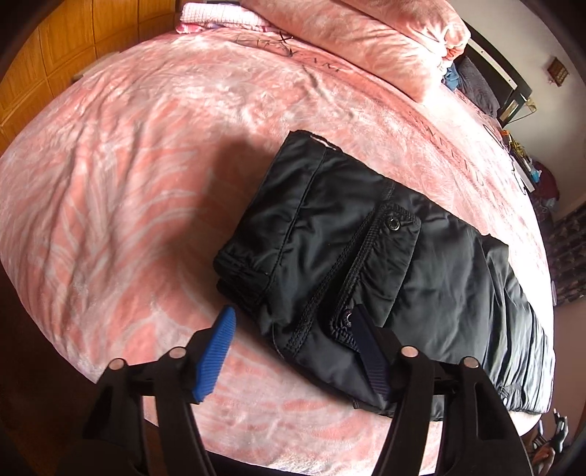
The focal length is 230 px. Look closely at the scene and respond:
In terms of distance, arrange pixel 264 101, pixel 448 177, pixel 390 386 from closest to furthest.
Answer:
pixel 390 386 < pixel 264 101 < pixel 448 177

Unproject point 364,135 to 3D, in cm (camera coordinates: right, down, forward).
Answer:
(10.1, -15.8, 27.4)

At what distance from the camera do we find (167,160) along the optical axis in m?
0.18

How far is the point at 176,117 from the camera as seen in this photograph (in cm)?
20.3

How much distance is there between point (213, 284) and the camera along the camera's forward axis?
157 mm

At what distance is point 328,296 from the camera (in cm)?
14.6

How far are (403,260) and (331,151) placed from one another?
0.11 metres

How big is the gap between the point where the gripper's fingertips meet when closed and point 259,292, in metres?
0.02

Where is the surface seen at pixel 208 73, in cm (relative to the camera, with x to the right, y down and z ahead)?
(-13.3, -27.6, 25.6)

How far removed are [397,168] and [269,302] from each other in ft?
0.82

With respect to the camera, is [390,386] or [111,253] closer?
[390,386]

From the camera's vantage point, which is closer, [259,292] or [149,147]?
[259,292]

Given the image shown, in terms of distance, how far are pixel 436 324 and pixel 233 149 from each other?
0.805 ft

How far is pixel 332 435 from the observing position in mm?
124

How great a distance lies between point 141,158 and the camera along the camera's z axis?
0.572 feet

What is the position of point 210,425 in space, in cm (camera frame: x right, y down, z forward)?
(-5.6, 12.1, 11.0)

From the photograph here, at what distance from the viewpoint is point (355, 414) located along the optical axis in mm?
138

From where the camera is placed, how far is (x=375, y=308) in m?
0.14

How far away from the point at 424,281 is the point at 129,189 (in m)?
0.27

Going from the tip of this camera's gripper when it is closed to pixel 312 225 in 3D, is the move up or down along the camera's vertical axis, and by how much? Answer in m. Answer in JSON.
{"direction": "up", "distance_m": 0.050}

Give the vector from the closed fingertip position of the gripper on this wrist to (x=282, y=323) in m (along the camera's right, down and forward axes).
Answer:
(-0.006, 0.010, 0.000)

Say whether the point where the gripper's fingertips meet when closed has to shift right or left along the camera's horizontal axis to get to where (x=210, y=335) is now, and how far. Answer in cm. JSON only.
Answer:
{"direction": "left", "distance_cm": 3.4}

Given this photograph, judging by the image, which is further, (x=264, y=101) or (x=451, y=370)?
(x=264, y=101)

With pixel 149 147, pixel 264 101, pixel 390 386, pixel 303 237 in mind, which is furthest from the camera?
pixel 264 101

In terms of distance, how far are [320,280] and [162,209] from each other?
0.14 metres

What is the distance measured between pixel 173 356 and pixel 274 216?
0.10 m

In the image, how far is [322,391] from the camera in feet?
0.47
